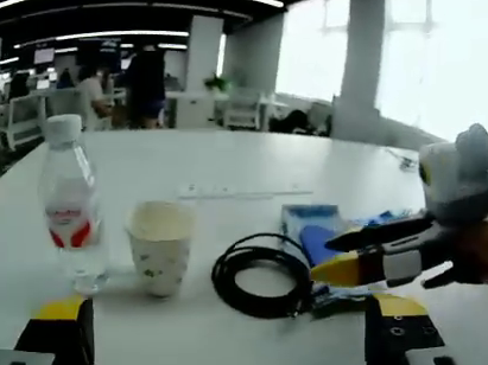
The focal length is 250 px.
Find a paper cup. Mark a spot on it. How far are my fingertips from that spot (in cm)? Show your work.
Where the fingertips would meet: at (217, 290), depth ≈ 12.4 cm
Paper cup: at (162, 226), depth ≈ 25.3 cm
Forward = object depth - fingertip depth = 25.3 - 12.4 = 12.9 cm
Right of the fingertips ≈ -6.0 cm
Down from the fingertips ≈ -1.5 cm
Total distance = sqrt(forward^2 + right^2 + down^2) = sqrt(12.9^2 + (-6.0)^2 + (-1.5)^2) = 14.3 cm
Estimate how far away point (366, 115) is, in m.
1.424
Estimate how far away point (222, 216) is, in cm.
40.4
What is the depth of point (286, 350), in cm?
19.1
